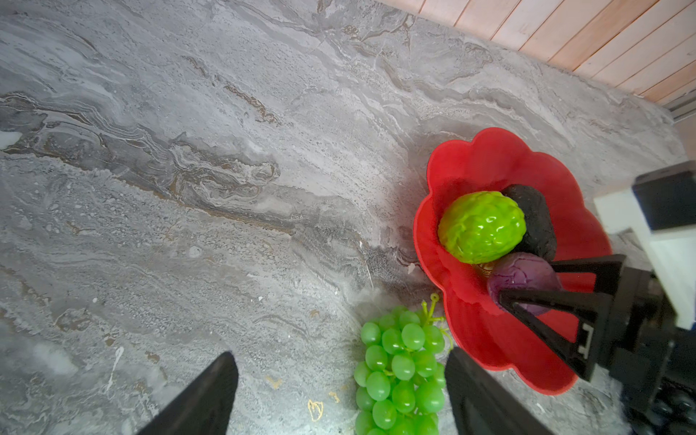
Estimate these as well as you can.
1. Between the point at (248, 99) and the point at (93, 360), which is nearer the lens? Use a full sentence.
The point at (93, 360) and the point at (248, 99) differ in depth, and the closer of them is the point at (93, 360).
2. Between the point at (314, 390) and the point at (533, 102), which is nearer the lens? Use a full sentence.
The point at (533, 102) and the point at (314, 390) differ in depth, and the closer of them is the point at (314, 390).
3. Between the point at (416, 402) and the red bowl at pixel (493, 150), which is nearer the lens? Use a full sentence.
The red bowl at pixel (493, 150) and the point at (416, 402) differ in depth, and the closer of them is the point at (416, 402).
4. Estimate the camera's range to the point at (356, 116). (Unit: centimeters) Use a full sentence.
Judging by eye, the point at (356, 116) is 30.3 centimetres from the camera.
